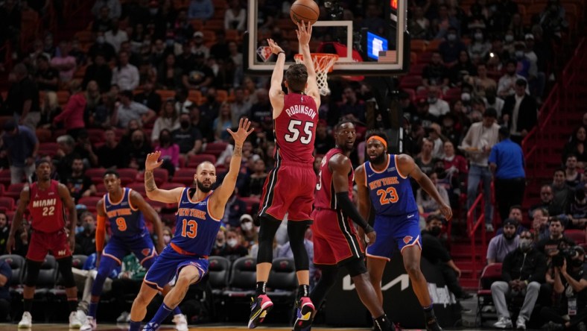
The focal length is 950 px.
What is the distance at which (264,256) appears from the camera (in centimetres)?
952

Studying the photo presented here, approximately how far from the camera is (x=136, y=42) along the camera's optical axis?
902 inches

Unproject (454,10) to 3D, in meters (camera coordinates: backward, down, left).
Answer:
(-21.30, -3.47, -3.60)

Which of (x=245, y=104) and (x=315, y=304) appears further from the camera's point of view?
(x=245, y=104)

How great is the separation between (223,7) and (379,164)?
1379 centimetres

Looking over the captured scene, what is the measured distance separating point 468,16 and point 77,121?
349 inches

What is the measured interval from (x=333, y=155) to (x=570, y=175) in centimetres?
717

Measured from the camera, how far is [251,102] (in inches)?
788

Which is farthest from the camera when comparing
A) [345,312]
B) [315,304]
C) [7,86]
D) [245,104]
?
[7,86]

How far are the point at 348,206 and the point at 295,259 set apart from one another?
0.78 meters

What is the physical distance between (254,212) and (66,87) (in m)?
7.97

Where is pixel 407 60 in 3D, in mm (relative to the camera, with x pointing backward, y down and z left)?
(-12117, -1337, -1461)

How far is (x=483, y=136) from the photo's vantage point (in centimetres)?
1719

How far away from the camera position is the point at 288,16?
22.6m

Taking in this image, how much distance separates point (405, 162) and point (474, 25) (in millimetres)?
10710

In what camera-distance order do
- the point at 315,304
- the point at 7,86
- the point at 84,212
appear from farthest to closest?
1. the point at 7,86
2. the point at 84,212
3. the point at 315,304

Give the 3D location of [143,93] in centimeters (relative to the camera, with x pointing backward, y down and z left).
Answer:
(-2130, -161, 337)

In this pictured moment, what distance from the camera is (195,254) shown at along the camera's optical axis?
10508 millimetres

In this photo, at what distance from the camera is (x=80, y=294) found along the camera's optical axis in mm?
15859

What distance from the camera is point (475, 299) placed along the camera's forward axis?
1548 cm

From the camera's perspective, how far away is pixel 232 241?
16016 millimetres

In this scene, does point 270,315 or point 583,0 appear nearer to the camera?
point 270,315

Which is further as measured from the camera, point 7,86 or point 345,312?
point 7,86
